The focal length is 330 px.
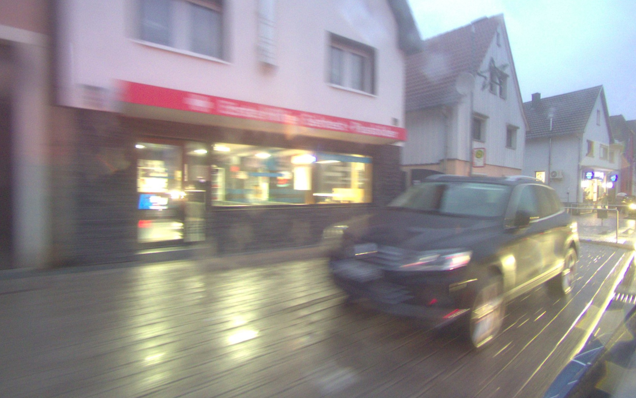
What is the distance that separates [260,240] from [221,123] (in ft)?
8.37

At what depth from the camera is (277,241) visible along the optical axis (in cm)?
764

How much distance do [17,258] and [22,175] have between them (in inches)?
50.3

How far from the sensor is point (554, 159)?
28652 mm

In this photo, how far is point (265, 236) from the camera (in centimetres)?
750

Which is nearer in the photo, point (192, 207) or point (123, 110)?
point (123, 110)

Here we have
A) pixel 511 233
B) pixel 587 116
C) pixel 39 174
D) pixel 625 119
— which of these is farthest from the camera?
pixel 625 119

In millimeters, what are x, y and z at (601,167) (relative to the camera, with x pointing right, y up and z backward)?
(24410, 2617, -29049)

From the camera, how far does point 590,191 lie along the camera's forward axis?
27.7 meters

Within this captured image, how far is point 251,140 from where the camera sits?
732cm

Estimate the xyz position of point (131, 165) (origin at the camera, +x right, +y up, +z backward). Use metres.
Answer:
(-3.41, 0.59, -6.04)

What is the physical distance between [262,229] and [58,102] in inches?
172

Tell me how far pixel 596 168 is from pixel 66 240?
35.9 meters

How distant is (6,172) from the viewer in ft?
17.2

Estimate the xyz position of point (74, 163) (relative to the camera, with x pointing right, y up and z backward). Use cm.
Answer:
(-406, 57, -550)

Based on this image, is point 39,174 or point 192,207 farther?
point 192,207

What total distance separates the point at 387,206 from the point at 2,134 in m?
6.08

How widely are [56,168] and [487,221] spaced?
6.46 m

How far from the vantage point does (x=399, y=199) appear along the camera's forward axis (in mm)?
4985

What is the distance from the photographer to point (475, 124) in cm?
1527

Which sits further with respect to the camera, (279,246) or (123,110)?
(279,246)

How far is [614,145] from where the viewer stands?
3405cm

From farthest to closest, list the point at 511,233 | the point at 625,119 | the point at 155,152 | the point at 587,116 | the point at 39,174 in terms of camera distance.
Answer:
the point at 625,119 → the point at 587,116 → the point at 155,152 → the point at 39,174 → the point at 511,233
